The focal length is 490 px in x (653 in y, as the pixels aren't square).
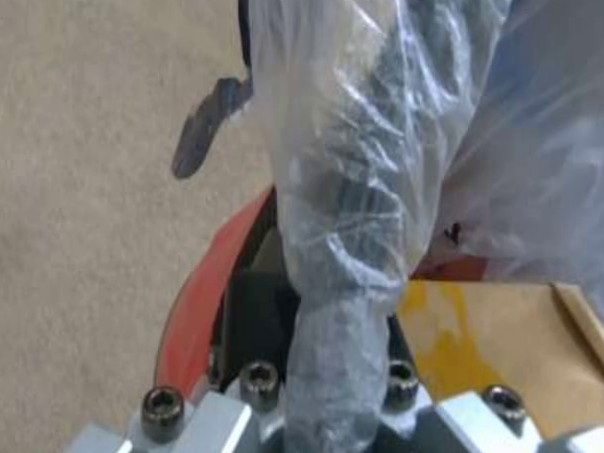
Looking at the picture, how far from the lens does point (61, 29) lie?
59.5 centimetres

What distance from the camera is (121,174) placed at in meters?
0.549

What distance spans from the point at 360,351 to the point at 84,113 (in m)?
0.553

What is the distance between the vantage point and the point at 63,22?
601 mm

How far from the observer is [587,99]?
0.172 meters

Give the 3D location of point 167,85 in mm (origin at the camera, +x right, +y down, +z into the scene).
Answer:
(-180, -141, 641)

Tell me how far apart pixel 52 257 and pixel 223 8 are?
1.416 ft

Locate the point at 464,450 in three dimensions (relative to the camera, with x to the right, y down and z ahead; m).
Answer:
(0.025, 0.026, 0.077)

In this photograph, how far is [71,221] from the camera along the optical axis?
49.3cm

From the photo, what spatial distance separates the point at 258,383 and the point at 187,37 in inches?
26.22

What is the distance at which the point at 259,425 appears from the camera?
0.299 feet

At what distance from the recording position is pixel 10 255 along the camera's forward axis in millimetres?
446

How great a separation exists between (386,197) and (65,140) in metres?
0.523

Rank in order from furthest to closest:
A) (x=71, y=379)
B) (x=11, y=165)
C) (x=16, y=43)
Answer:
(x=16, y=43) → (x=11, y=165) → (x=71, y=379)

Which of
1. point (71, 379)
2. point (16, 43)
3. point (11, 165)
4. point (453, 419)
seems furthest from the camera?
point (16, 43)

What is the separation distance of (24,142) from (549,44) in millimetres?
512

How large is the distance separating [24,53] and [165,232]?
237 millimetres

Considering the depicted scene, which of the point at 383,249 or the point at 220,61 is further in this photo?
the point at 220,61

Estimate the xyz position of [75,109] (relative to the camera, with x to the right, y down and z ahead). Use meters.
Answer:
(-0.269, -0.104, 0.554)

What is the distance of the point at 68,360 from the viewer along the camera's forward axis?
432 mm

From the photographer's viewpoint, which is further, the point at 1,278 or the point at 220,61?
the point at 220,61

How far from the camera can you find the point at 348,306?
0.093 m
